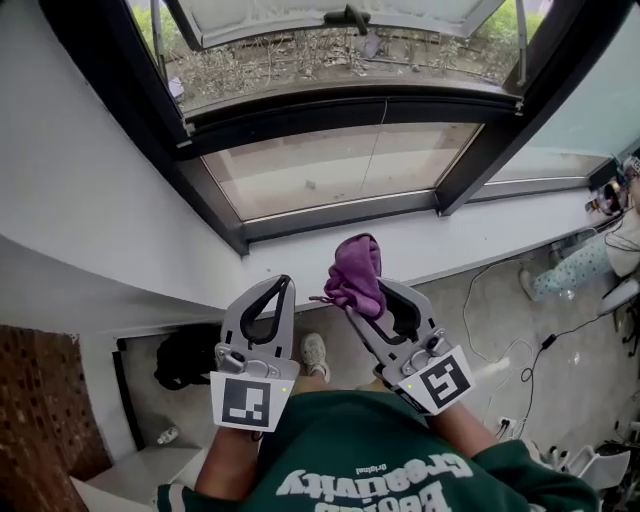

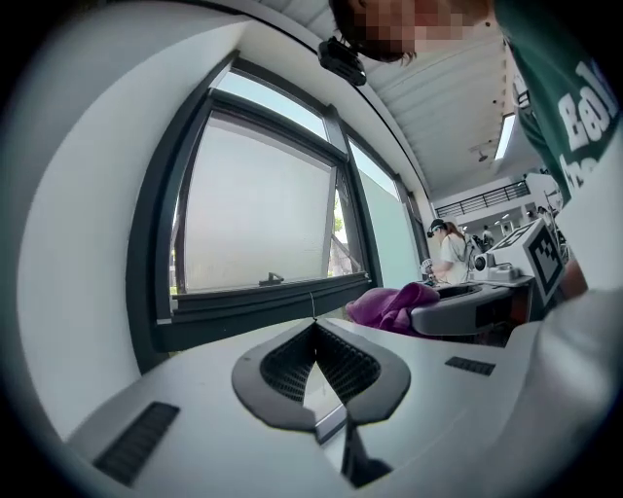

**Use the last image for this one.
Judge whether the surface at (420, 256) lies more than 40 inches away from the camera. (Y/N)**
Y

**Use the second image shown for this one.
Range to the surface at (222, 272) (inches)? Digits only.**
20.1

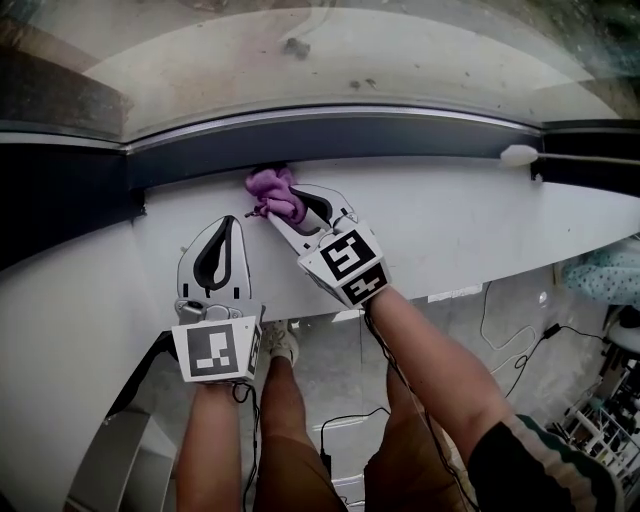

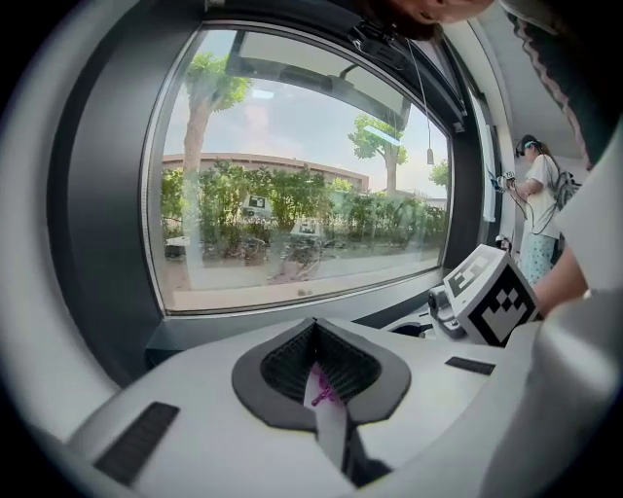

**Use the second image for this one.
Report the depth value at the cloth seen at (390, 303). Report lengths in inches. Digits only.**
4.8

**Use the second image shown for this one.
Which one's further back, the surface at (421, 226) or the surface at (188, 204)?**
surface at (421, 226)

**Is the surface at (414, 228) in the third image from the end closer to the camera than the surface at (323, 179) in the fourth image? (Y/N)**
N

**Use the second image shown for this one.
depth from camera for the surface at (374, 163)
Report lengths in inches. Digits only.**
59.8

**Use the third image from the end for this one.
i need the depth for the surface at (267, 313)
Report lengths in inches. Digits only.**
14.6

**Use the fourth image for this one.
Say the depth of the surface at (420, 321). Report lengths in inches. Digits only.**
5.7

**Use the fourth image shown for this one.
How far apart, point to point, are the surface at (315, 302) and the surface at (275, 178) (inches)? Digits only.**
9.2

